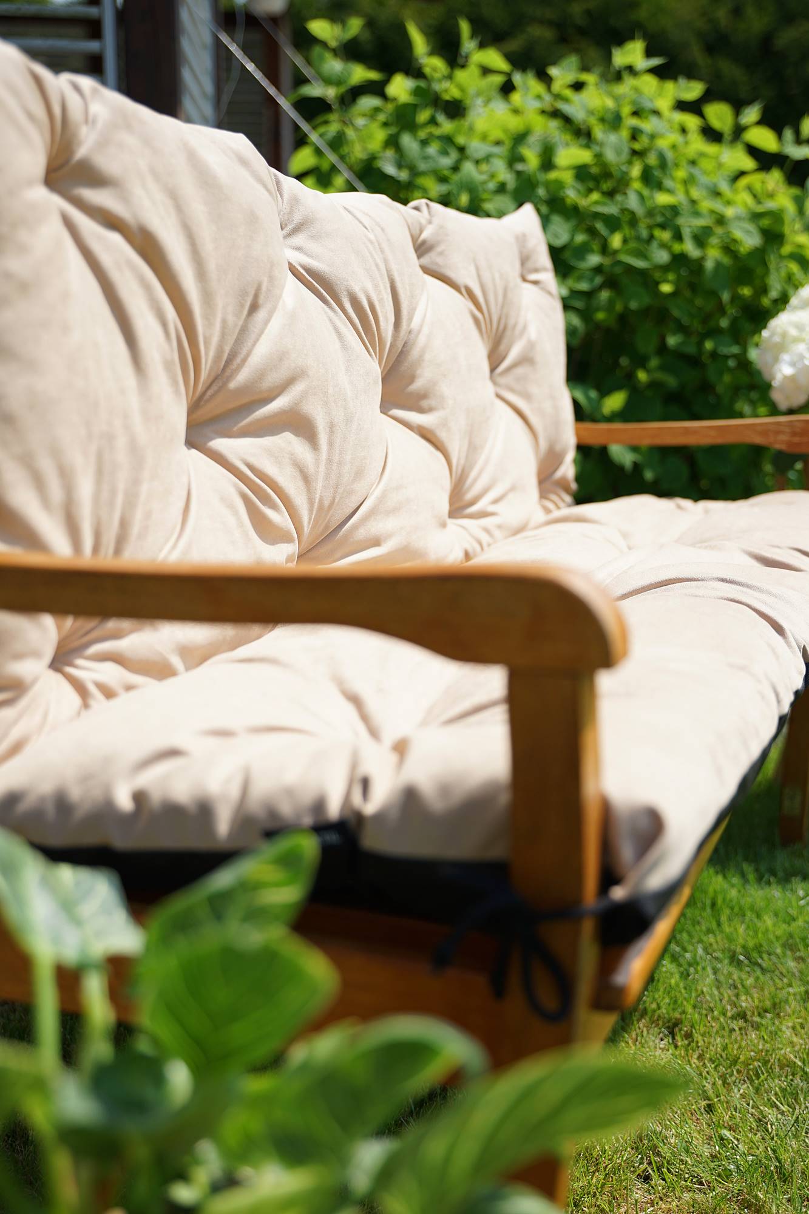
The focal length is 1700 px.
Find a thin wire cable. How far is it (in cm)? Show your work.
Location: (288, 107)
Endpoints: (208, 20), (366, 193)
Apparent size = sqrt((366 - 208)^2 + (193 - 20)^2) = 234 px
True size: about 54.4 cm
Distance from the camera = focal length * true size / apparent size = 1700 * 54.4 / 234 = 395.2 cm
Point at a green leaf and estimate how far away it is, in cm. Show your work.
Location: (345, 1089)
Endpoints: (226, 1145), (464, 1033)
Apparent size = sqrt((464 - 226)^2 + (1145 - 1033)^2) = 263 px
True size: about 15.5 cm
Distance from the camera = focal length * true size / apparent size = 1700 * 15.5 / 263 = 100.2 cm
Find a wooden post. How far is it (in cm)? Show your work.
Location: (553, 856)
Endpoints: (553, 1198), (556, 674)
Apparent size = sqrt((556 - 553)^2 + (1198 - 674)^2) = 524 px
True size: about 40.1 cm
Distance from the camera = focal length * true size / apparent size = 1700 * 40.1 / 524 = 130.1 cm
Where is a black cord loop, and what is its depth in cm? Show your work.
Location: (522, 938)
Endpoints: (464, 914), (568, 982)
Apparent size = sqrt((568 - 464)^2 + (982 - 914)^2) = 124 px
True size: about 9.6 cm
Distance from the camera = focal length * true size / apparent size = 1700 * 9.6 / 124 = 131.6 cm
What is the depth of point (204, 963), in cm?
99.8
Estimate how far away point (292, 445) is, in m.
2.117
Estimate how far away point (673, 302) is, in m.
4.071
